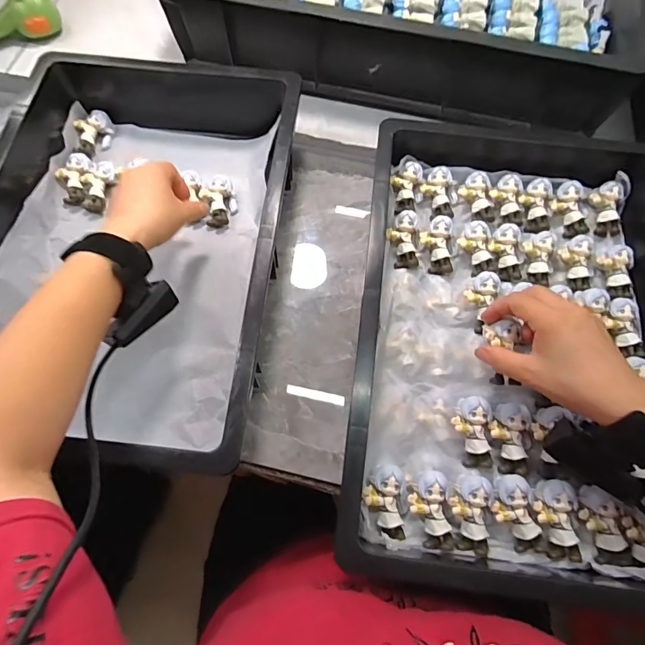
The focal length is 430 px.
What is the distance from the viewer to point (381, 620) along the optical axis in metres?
0.28

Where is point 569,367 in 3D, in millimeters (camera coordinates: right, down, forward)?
(181, 33, 316)

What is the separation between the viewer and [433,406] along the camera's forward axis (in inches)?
16.20

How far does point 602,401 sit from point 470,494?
0.422 ft

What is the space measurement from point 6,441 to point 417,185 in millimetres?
440

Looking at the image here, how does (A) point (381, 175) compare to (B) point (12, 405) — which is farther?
(A) point (381, 175)

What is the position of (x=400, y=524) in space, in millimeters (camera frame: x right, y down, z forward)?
(65, 169, 359)

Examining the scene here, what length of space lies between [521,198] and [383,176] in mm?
164

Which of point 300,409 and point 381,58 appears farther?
point 381,58

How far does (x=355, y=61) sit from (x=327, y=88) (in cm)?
5.8

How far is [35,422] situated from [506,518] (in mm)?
357

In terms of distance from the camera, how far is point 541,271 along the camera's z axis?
1.469ft

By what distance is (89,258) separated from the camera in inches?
12.33

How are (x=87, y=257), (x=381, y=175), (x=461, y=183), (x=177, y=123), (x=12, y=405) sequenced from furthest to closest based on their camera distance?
(x=177, y=123), (x=461, y=183), (x=381, y=175), (x=87, y=257), (x=12, y=405)

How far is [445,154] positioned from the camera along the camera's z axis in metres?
0.52

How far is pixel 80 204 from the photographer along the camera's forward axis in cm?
50.6

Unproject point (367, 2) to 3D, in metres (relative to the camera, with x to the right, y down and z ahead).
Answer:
(0.057, -0.408, 0.548)

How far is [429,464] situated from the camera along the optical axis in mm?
391

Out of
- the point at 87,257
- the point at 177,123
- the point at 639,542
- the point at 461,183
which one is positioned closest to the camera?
the point at 87,257

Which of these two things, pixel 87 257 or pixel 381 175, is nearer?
pixel 87 257

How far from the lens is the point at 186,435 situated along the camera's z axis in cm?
41.8

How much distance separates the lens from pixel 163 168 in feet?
1.26

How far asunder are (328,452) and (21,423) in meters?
0.26
